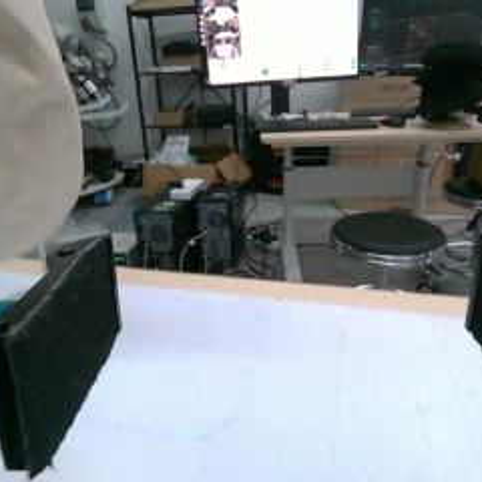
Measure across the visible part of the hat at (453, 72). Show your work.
Physical size ≈ 21.1 cm
Edges: (448, 43), (460, 108)
Size in the image = √((460 - 448)² + (108 - 43)²) = 66 px
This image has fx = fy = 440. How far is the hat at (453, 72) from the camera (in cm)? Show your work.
Distance from the camera = focal length × physical size / size in the image = 440 × 21.1 / 66 = 140.7 cm
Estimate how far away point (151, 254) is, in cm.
177.3
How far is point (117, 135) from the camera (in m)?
3.529
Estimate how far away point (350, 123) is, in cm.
157.8
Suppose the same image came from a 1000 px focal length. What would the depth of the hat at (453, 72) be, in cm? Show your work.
Distance from the camera = focal length × physical size / size in the image = 1000 × 21.1 / 66 = 319.7 cm
